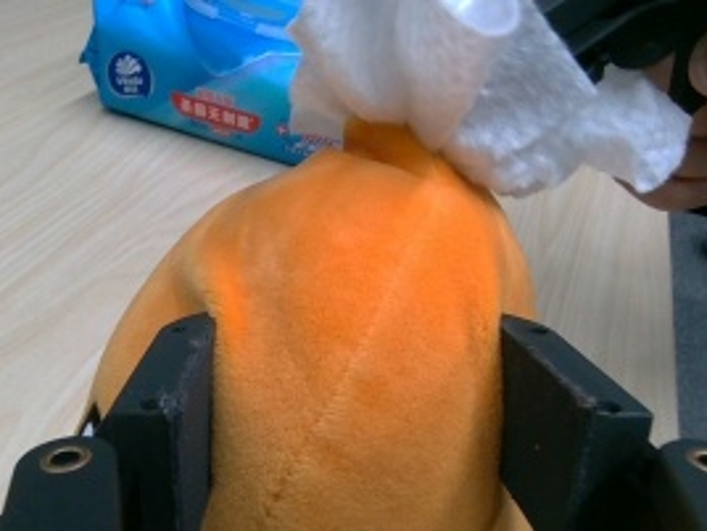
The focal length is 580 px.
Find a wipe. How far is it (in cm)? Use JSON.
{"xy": [457, 70], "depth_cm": 9.9}
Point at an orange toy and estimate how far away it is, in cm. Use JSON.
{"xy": [352, 265], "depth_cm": 9.0}
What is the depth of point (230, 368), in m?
0.09
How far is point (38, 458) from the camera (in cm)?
6.5
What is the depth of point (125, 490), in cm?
6.9
